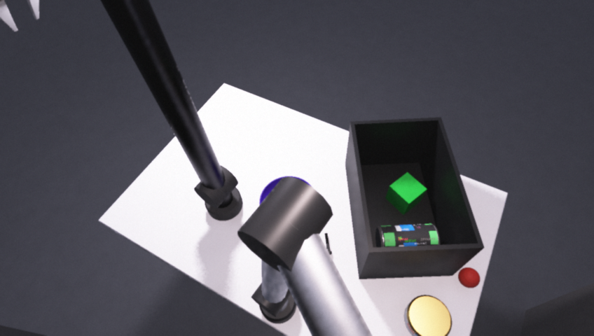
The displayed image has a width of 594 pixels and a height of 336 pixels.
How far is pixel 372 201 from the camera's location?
85.0 cm

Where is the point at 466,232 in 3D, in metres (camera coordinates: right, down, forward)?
(0.318, 0.120, 0.653)

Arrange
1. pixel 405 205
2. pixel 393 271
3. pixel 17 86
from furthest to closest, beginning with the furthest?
pixel 17 86, pixel 405 205, pixel 393 271

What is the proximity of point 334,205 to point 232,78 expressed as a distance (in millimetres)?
1395

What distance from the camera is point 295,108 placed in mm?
1872

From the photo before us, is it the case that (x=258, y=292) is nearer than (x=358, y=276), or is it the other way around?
(x=258, y=292)

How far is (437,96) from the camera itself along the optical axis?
1874 millimetres

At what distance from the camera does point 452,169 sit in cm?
70.6

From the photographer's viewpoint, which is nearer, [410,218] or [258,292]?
[258,292]

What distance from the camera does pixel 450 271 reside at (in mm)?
724

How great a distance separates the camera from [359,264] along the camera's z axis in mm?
730

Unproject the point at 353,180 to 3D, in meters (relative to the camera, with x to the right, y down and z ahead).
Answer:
(0.124, 0.029, 0.768)

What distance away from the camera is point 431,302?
68.9 cm

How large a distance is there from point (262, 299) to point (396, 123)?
1.514ft

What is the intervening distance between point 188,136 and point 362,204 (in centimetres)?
34.0

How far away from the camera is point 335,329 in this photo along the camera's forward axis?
0.876 feet

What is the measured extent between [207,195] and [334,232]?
11.84 inches
